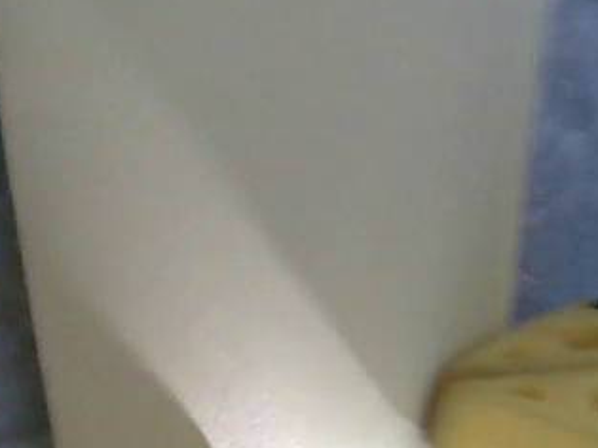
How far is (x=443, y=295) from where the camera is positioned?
0.127m

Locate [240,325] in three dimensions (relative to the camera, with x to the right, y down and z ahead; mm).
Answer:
(-7, 13, 91)

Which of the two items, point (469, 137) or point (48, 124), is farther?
point (469, 137)

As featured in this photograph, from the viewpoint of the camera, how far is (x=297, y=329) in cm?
10.0

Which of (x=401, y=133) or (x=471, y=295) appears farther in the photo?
(x=471, y=295)

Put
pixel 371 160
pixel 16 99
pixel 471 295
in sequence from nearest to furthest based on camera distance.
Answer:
pixel 16 99 < pixel 371 160 < pixel 471 295

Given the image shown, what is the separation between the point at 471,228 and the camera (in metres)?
0.129

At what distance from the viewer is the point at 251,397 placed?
96 mm

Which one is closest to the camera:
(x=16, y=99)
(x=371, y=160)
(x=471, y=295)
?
(x=16, y=99)

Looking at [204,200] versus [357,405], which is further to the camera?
[357,405]

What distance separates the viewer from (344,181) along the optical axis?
100 millimetres

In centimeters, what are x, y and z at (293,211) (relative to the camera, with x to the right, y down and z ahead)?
(-0.1, -0.1, 9.4)

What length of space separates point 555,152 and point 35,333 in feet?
0.352

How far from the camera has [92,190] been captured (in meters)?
0.071

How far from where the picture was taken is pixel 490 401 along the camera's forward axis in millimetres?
121

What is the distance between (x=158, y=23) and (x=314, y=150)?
2.9cm

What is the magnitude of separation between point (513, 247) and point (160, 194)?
0.085 meters

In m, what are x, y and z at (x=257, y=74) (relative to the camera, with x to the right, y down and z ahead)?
(-0.005, -0.017, 0.084)

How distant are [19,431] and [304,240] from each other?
0.042 m

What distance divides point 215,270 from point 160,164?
1.6 centimetres

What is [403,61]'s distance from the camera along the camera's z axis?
0.103 meters

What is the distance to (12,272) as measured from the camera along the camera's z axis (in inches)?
2.64
